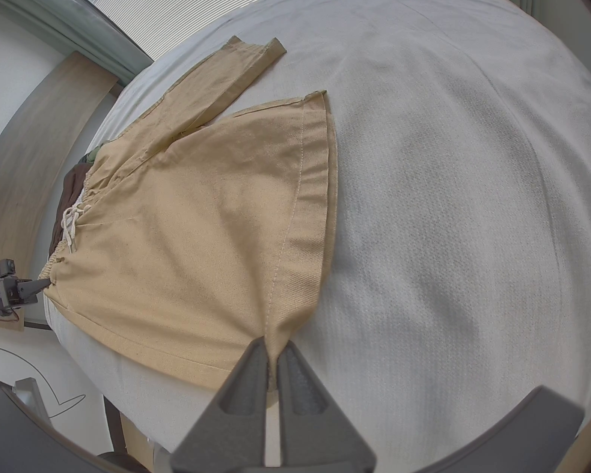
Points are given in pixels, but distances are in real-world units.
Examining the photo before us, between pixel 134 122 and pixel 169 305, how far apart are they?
1.432 feet

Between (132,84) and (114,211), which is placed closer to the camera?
(114,211)

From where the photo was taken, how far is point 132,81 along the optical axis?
719mm

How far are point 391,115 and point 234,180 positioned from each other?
0.454 ft

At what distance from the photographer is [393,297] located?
0.105 metres

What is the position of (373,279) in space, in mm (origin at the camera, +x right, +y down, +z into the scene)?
(47, 25, 111)

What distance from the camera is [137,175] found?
21.5 centimetres

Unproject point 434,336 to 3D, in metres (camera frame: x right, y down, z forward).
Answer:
(0.080, 0.056, 0.091)

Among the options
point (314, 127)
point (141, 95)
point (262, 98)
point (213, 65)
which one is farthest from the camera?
point (141, 95)

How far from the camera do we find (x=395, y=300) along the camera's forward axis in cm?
10.4

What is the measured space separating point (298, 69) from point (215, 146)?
0.466 ft

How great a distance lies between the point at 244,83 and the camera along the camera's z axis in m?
0.216

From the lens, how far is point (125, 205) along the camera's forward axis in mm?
208

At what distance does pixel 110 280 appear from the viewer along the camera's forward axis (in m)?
0.171

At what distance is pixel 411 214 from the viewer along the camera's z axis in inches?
4.44

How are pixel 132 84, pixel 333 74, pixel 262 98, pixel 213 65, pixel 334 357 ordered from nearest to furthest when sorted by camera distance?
pixel 334 357, pixel 333 74, pixel 262 98, pixel 213 65, pixel 132 84

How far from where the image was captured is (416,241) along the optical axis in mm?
108

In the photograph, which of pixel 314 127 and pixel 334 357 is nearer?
pixel 334 357

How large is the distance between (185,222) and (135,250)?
0.276ft

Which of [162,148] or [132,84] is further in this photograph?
[132,84]

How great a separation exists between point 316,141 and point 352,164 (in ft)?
0.102

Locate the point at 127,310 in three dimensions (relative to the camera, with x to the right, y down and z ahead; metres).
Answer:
(-0.171, 0.078, 0.148)

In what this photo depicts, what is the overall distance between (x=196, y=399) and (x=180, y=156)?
0.805ft
